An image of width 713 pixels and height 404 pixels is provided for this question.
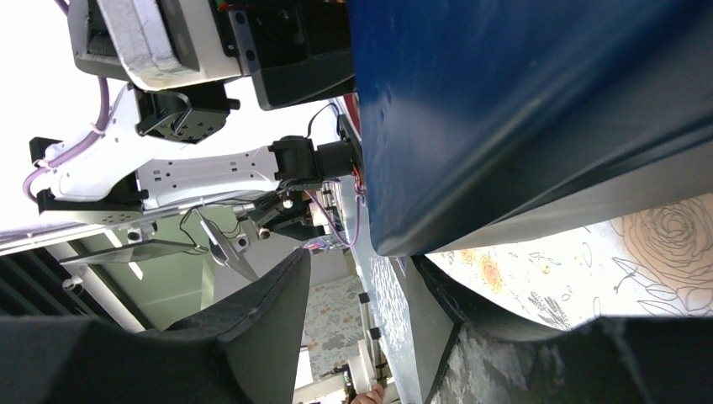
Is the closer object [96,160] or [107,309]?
[96,160]

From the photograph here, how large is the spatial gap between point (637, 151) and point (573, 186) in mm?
16

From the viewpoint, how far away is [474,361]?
0.059 m

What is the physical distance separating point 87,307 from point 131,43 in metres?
3.591

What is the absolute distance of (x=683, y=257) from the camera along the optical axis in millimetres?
116

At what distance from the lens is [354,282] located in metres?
2.664

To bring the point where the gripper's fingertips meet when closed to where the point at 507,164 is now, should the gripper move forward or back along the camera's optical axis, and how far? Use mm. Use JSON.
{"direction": "back", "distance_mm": 70}

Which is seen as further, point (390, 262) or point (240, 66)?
point (390, 262)

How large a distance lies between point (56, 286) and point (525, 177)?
3610 millimetres

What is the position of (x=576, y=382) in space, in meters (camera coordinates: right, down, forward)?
(0.022, 0.018, 0.037)

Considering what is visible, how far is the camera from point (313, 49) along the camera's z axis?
0.227 metres

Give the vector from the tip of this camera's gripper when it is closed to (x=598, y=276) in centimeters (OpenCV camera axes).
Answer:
(10.2, 1.2, 0.4)

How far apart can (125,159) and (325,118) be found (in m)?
0.508

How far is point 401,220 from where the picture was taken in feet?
0.414

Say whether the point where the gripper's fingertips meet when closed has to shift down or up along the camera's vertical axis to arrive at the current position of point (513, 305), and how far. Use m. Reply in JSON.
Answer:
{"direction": "down", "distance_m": 0.045}

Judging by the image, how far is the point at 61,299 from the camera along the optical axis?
276.8 cm

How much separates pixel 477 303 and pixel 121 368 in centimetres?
7.1

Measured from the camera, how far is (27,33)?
649mm

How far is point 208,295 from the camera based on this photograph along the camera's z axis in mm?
3218

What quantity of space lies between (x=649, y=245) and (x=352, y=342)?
7.562 ft

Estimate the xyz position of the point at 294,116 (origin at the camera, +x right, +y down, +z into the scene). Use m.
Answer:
(-0.153, -0.210, 0.854)

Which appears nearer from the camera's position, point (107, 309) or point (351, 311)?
point (351, 311)

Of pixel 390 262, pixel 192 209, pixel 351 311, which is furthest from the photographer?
pixel 351 311

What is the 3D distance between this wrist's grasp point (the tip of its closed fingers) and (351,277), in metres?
2.613

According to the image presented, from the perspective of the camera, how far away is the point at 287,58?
223mm

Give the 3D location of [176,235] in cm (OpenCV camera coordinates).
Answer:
(-52.3, 8.3, 103.5)

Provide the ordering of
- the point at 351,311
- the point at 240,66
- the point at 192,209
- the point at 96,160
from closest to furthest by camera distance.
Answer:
1. the point at 240,66
2. the point at 96,160
3. the point at 192,209
4. the point at 351,311
